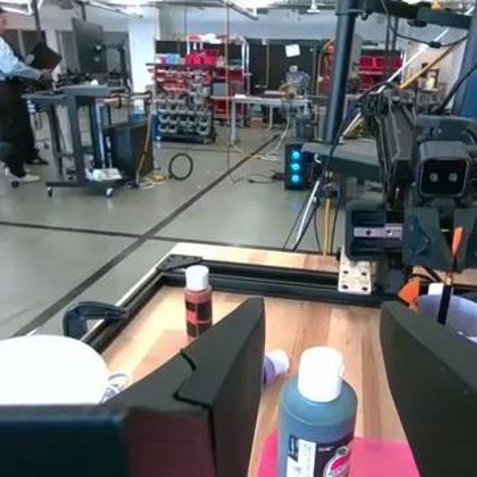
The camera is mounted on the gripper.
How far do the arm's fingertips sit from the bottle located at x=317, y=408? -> 16.8 cm
